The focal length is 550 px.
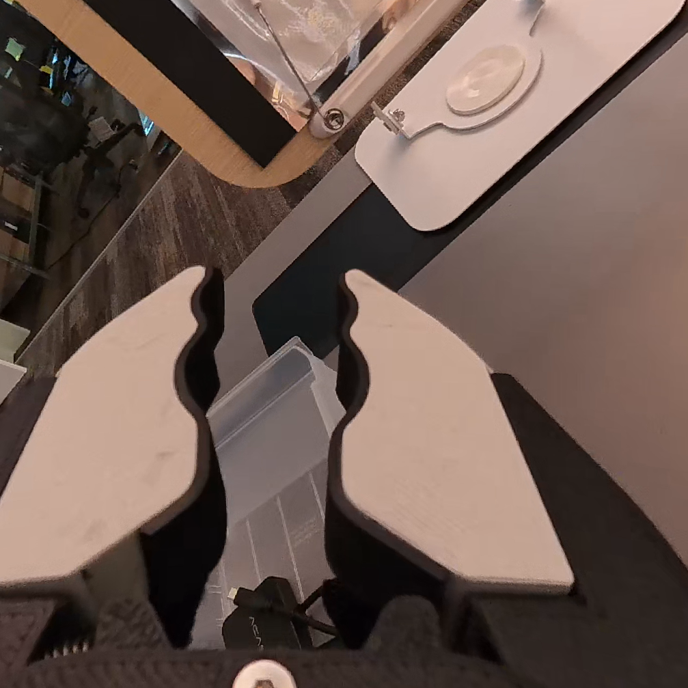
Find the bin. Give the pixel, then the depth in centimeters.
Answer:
[265, 423], 36.0 centimeters

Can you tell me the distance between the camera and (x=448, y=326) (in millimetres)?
381

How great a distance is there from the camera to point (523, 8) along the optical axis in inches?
17.30

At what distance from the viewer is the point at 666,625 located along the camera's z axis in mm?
65

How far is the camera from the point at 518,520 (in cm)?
7.4

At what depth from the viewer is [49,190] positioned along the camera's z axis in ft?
13.319

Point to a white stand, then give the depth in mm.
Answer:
[520, 97], 406 mm

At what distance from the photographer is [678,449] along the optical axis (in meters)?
0.279

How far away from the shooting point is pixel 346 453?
0.080 meters

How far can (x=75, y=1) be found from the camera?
0.274 m
